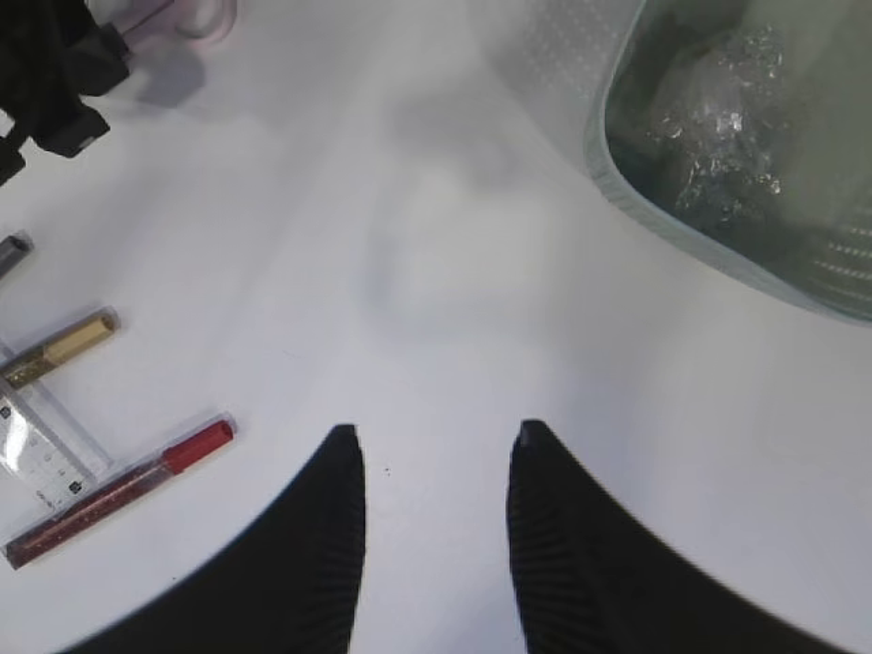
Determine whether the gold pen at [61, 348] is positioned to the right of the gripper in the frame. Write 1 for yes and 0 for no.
0
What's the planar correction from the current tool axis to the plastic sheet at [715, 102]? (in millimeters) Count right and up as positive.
[+126, +31]
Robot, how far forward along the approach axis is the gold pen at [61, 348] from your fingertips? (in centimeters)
19.7
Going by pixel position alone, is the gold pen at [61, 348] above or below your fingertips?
above
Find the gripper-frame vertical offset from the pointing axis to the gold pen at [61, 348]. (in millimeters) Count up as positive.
-85
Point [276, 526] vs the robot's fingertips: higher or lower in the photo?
lower
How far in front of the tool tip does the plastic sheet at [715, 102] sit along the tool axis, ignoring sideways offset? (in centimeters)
19.6
